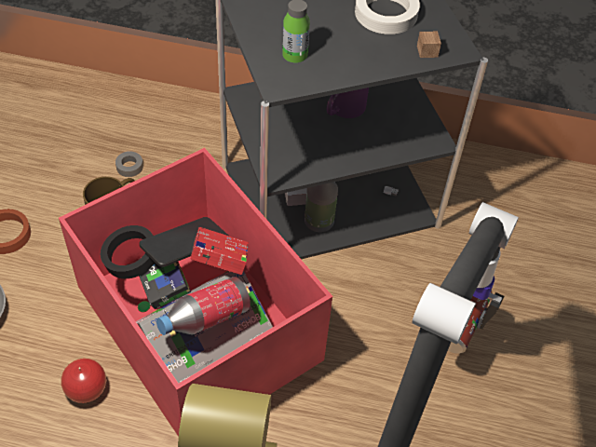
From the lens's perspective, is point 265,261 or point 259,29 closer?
point 259,29

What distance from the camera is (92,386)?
1.503m

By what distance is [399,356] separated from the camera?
1631mm

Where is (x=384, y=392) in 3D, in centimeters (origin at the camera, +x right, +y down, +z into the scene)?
(15.7, 30.8, 158.4)

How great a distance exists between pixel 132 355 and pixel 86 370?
8.3cm

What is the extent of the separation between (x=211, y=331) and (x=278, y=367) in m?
0.133

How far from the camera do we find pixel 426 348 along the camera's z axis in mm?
1051

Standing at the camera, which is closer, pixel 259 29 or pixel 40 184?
pixel 259 29

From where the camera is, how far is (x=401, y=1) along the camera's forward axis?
5.025ft

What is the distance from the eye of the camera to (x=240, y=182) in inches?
73.20

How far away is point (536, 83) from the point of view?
9.879 ft

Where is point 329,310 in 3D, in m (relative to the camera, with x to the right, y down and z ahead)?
(0.053, 0.148, 1.476)

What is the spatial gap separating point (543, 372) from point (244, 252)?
60.4 cm

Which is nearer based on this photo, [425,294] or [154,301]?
[425,294]

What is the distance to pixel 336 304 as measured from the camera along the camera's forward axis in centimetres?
169.6

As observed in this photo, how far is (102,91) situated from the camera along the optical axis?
202.3 cm

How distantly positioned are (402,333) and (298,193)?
0.367m
